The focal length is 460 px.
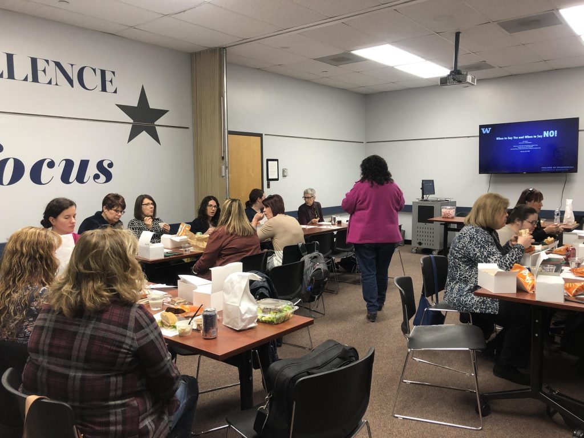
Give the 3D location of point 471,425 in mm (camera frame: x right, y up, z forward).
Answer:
(1070, -1225, 2730)

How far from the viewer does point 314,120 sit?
8445mm

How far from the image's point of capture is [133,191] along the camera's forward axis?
5734mm

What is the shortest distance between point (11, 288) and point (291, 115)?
252 inches

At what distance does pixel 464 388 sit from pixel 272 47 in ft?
15.3

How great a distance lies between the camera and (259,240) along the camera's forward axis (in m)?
4.46

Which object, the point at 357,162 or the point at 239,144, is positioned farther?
the point at 357,162

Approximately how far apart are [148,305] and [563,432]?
250 cm

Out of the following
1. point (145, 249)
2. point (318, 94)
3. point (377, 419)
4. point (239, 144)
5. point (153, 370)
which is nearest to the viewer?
point (153, 370)

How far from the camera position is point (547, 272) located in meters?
2.73

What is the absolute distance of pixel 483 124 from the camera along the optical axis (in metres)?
8.31

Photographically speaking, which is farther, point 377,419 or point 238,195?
point 238,195

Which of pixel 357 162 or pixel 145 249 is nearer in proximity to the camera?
pixel 145 249

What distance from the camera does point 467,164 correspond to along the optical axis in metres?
8.59

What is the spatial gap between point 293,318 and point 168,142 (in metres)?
4.32

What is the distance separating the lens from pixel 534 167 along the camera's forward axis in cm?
777

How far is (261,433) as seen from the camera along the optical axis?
1753 millimetres

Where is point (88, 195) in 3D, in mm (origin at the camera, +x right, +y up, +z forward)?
(-2346, 266, 5285)

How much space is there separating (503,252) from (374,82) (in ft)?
18.7

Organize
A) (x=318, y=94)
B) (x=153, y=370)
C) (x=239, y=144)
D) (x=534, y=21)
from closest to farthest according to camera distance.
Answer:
(x=153, y=370) < (x=534, y=21) < (x=239, y=144) < (x=318, y=94)

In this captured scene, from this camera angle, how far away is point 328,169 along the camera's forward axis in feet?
29.2

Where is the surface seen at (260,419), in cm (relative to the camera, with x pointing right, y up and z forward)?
(-12, -78, 178)

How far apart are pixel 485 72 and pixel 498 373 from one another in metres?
5.92
